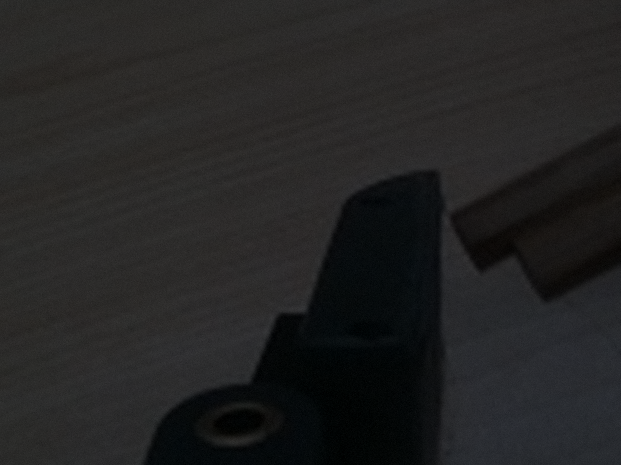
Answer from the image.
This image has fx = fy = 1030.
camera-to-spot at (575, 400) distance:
15 centimeters
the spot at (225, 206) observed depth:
19 centimeters
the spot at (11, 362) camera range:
19 centimeters
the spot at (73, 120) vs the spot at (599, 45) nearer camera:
The spot at (599, 45)
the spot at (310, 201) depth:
19 centimeters
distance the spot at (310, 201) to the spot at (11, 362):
6 centimeters
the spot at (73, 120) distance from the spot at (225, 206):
4 centimeters
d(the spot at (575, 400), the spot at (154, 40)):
12 centimeters
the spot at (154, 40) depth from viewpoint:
22 centimeters
